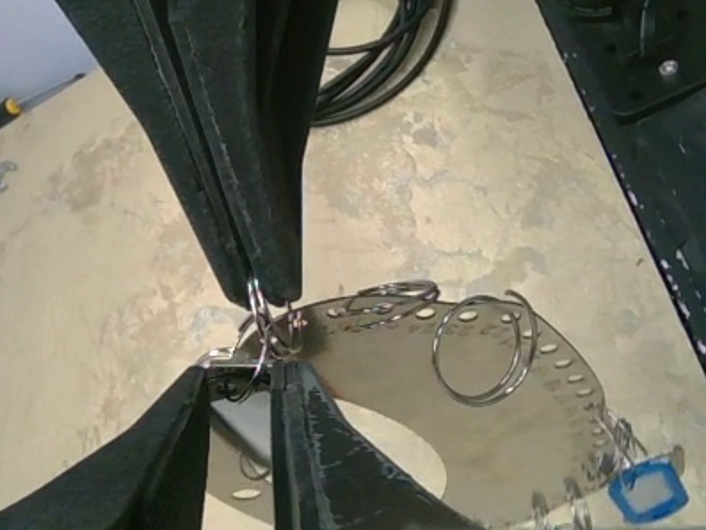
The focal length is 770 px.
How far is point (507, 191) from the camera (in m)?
0.452
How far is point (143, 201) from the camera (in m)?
0.634
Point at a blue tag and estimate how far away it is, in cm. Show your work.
Position in the image: (648, 491)
Endpoints: (617, 506), (678, 476)
Size in pixels = √((678 − 617)² + (506 − 476)²) = 68 px
Physical size ≈ 2.9 cm
Distance from the camera = focal length × physical size ÷ size in pixels = 770 × 2.9 ÷ 68 = 32.8 cm
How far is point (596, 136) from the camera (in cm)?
43.8
